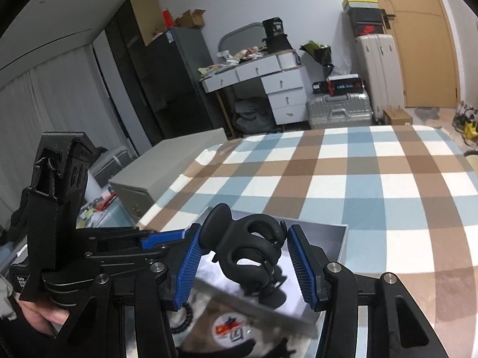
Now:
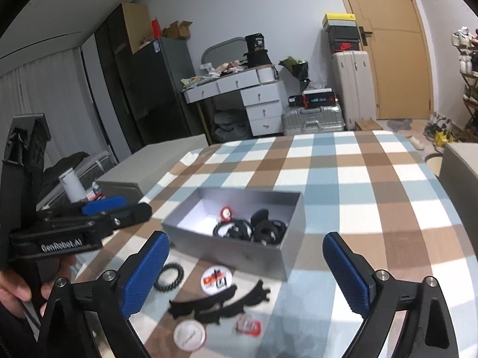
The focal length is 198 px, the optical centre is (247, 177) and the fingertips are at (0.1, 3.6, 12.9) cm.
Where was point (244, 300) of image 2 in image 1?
out of view
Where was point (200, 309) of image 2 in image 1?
out of view
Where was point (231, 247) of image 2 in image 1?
[249, 304]
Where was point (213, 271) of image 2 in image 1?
[228, 319]
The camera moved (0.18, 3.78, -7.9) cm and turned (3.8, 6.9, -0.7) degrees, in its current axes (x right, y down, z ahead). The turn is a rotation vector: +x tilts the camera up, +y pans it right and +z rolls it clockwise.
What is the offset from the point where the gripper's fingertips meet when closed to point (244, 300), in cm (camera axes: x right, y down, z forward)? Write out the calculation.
Match in image 1: out of view, so can't triangulate
Depth by eye ≈ 18.6 cm
Right of the camera ≈ -0.2 cm
Down from the camera ≈ 13.5 cm
Offset = (right, down, depth) - fingertips = (-0.2, 13.5, 18.6) - (0.1, 3.6, 12.9) = (-0.3, 9.9, 5.7) cm
Between the fingers? no
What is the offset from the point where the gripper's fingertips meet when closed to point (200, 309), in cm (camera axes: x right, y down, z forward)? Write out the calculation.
Match in image 1: out of view, so can't triangulate
Depth by eye ≈ 18.7 cm
Right of the camera ≈ -5.4 cm
Down from the camera ≈ 15.3 cm
Offset = (right, down, depth) - fingertips = (-5.4, 15.3, 18.7) - (0.1, 3.6, 12.9) = (-5.5, 11.7, 5.8) cm
Between the fingers? no
